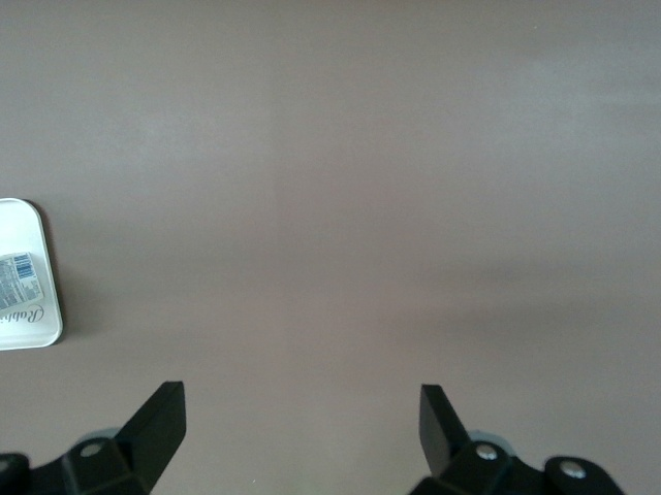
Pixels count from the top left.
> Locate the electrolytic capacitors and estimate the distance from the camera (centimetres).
This photo doesn't show any electrolytic capacitors.
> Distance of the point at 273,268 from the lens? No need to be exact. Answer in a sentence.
The point at 273,268 sits about 58 cm away.
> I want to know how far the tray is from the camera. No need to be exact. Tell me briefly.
Estimated at 56 cm.
